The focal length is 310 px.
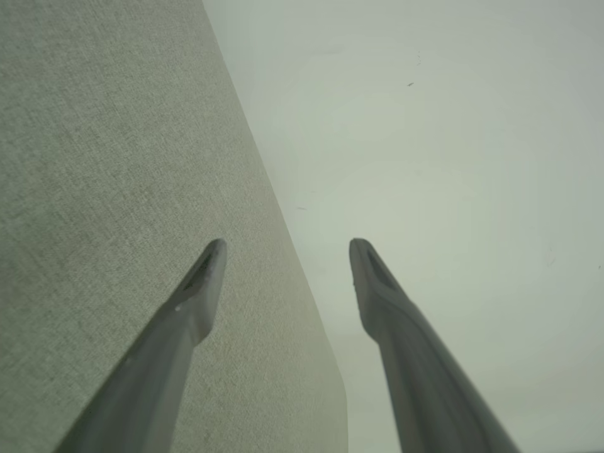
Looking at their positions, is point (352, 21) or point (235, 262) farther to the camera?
point (352, 21)

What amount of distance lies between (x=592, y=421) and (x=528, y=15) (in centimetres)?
138.0

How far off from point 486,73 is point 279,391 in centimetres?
59.6

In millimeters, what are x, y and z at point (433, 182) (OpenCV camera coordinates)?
(266, -88, 636)

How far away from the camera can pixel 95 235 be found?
0.483 ft

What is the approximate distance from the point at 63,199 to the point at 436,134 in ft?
1.975

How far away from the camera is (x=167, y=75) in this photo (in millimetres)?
235

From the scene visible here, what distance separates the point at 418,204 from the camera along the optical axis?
0.659 m

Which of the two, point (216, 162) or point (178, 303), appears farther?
point (216, 162)

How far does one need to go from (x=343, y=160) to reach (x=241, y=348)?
44.5 centimetres

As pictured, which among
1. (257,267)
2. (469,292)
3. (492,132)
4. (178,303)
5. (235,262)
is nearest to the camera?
(178,303)

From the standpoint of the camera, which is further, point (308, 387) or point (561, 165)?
point (561, 165)

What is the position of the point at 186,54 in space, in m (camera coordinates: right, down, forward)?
(-0.105, -0.157, 0.274)

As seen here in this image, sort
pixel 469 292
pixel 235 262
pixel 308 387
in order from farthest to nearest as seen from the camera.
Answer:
1. pixel 469 292
2. pixel 308 387
3. pixel 235 262

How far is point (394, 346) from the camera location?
7.2 cm

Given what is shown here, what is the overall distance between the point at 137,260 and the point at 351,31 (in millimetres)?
504

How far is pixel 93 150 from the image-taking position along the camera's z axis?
0.155 m

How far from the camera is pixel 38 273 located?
11.9 cm

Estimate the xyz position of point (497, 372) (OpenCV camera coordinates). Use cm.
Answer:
(60.4, 45.3, 93.7)

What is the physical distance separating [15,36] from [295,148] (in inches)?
19.38

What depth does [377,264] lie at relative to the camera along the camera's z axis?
0.306 feet

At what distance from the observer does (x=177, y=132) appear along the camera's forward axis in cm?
23.0

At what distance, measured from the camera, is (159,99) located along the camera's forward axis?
21.7 centimetres
